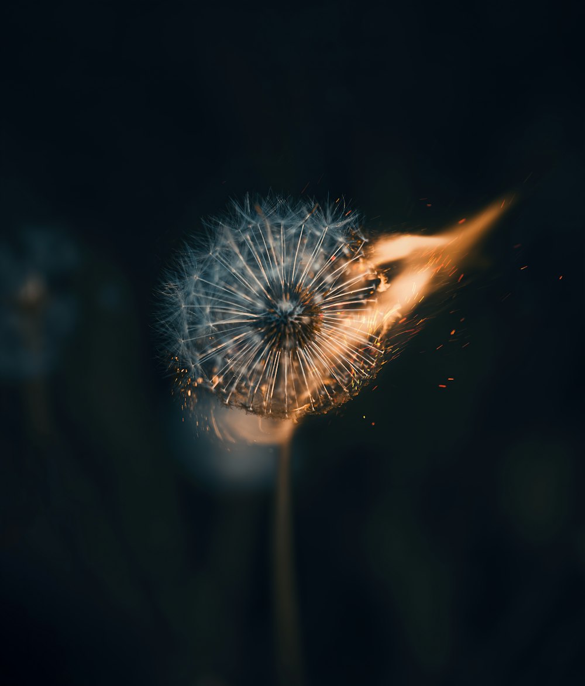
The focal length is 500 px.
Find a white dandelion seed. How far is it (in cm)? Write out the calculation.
Position in the image: (276, 310)
Edges: (227, 405), (327, 205)
Size in the image = √((327 - 227)² + (405 - 205)²) = 224 px
True size ≈ 4.2 cm
Depth = focal length · true size / size in the image = 500 · 4.2 / 224 = 9.4 cm
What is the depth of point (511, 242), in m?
0.10
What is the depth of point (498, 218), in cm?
10.3
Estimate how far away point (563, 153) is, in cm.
10.3
